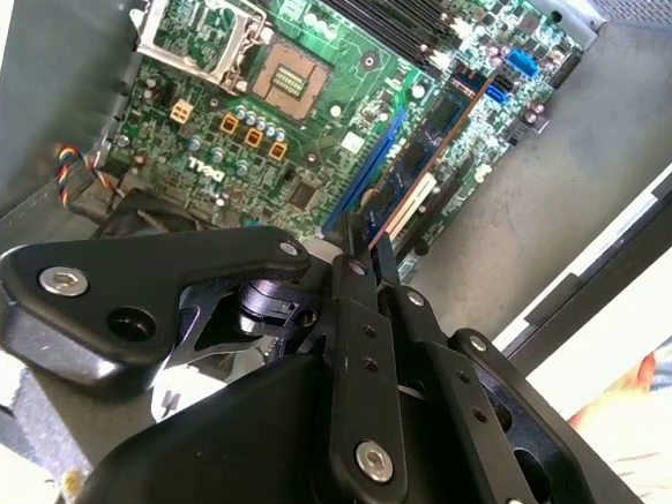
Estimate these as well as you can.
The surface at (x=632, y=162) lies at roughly 23 centimetres from the camera.
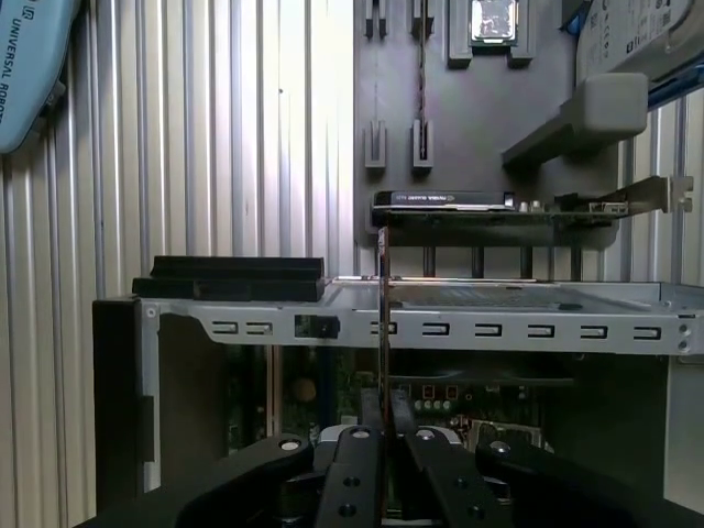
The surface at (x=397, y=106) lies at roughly 34 centimetres from the camera.
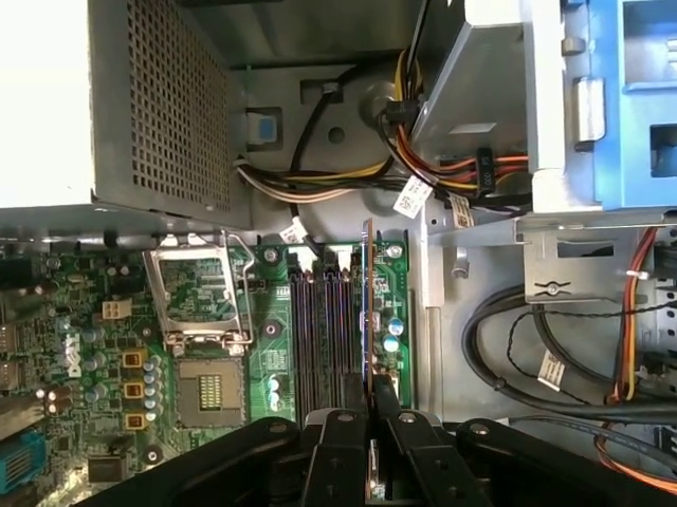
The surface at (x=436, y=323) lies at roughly 26 centimetres from the camera.
